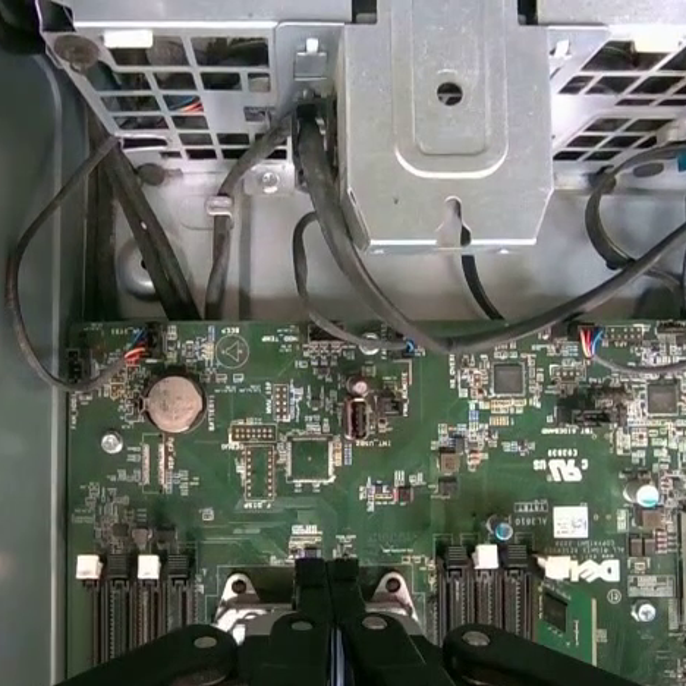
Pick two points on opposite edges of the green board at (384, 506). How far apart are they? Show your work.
Physical span ≈ 22.4 cm
Edge pixels: (68, 494), (676, 519)
Span in the image = √((676 - 68)² + (519 - 494)²) = 609 px
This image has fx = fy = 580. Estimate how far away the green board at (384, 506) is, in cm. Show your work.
Distance from the camera = focal length · physical span / span in the image = 580 · 22.4 / 609 = 21.3 cm
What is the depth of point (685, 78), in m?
0.162
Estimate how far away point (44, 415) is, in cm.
19.9
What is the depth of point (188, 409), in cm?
20.7
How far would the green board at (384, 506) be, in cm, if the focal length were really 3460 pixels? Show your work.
Distance from the camera = focal length · physical span / span in the image = 3460 · 22.4 / 609 = 127.3 cm
